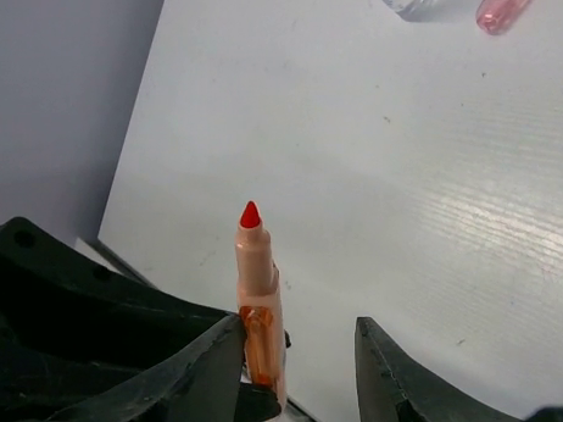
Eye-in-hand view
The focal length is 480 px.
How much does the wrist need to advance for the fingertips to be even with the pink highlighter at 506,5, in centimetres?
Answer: around 24.7 centimetres
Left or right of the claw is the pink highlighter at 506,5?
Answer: right
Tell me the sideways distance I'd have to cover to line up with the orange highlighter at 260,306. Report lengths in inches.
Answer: left by 0.4 inches
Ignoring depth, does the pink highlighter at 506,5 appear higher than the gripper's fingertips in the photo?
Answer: yes
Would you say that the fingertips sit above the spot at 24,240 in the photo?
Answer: no
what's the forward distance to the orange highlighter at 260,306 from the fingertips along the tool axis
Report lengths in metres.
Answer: around 0.005 metres
